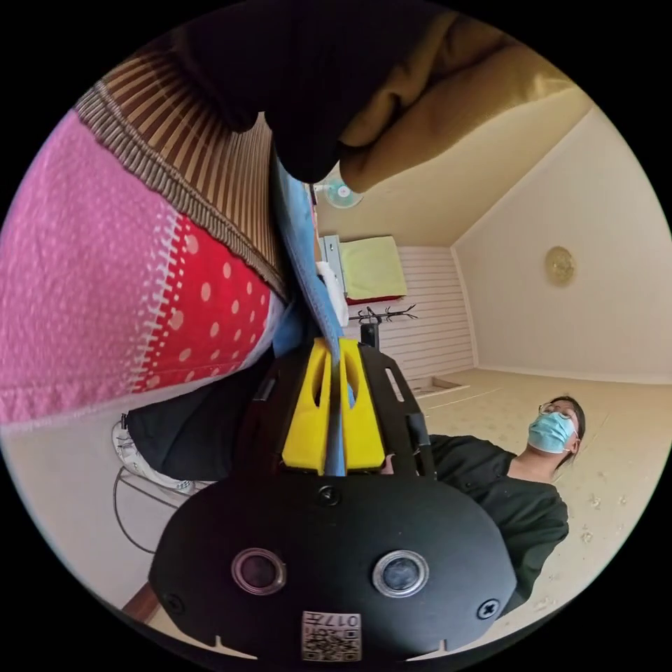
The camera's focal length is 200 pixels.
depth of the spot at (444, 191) 159.9 centimeters
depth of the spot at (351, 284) 244.8 centimeters
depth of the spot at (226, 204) 8.1 centimeters
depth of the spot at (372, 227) 229.1 centimeters
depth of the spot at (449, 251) 284.9 centimeters
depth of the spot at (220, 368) 13.2 centimeters
